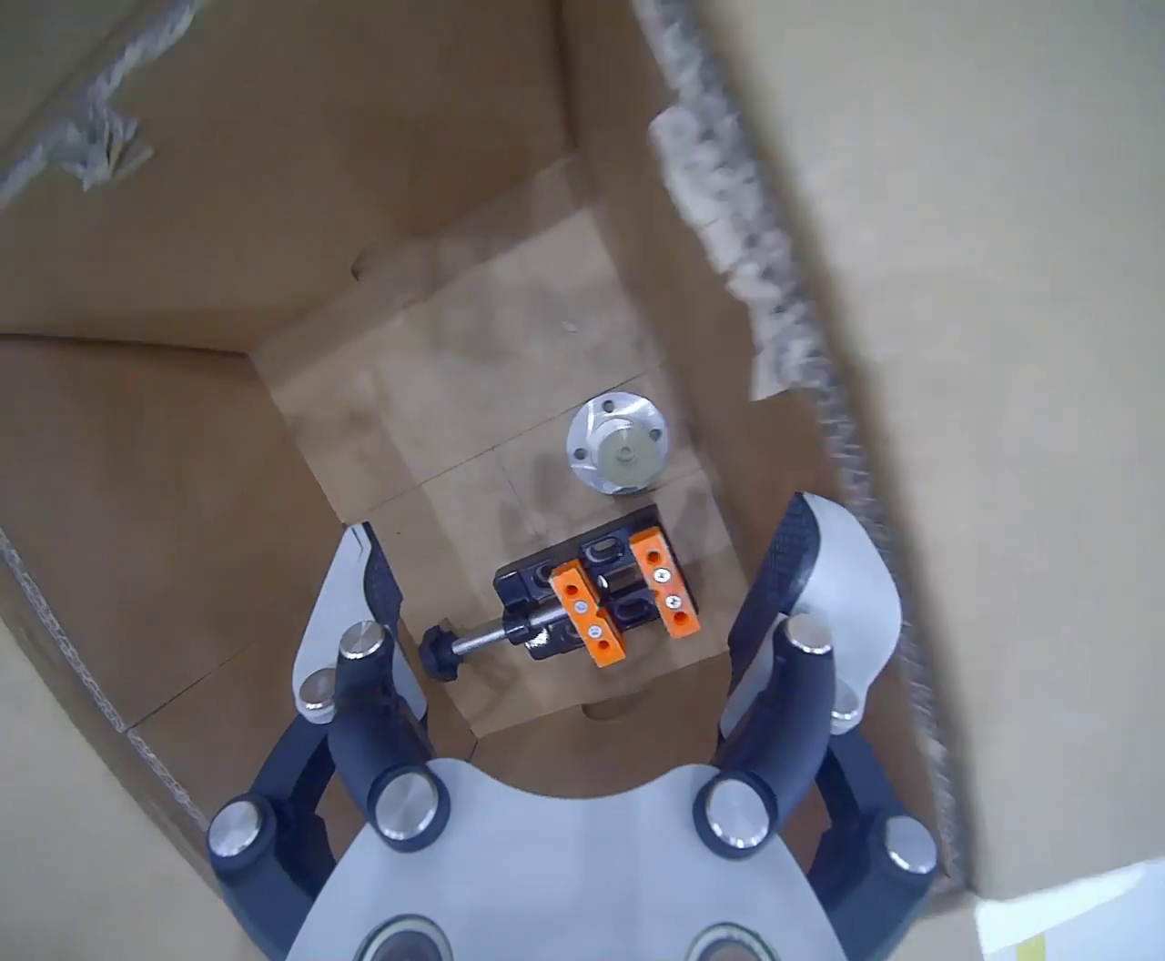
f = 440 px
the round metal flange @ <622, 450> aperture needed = 5.7 centimetres.
